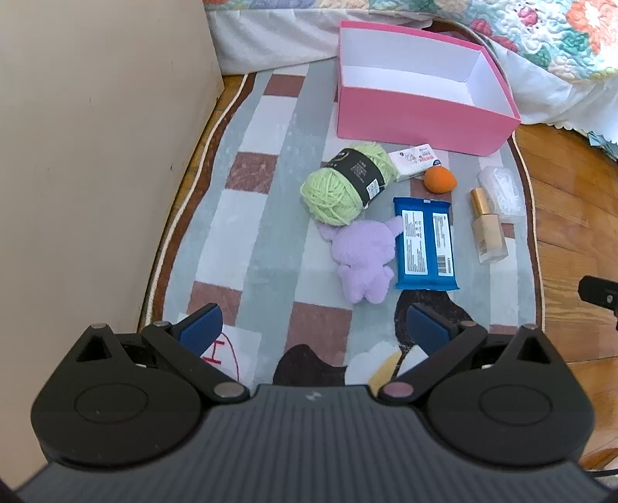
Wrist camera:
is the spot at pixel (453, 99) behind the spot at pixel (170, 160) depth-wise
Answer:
Yes
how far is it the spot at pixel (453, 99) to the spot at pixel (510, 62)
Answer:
Best guess: 6.1 inches.
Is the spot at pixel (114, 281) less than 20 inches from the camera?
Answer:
Yes
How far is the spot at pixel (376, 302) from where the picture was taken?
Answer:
Around 12.3 inches.
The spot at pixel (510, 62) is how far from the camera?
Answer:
Estimated at 14.8 inches.
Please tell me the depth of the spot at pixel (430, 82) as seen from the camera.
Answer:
I'd say 18.6 inches.
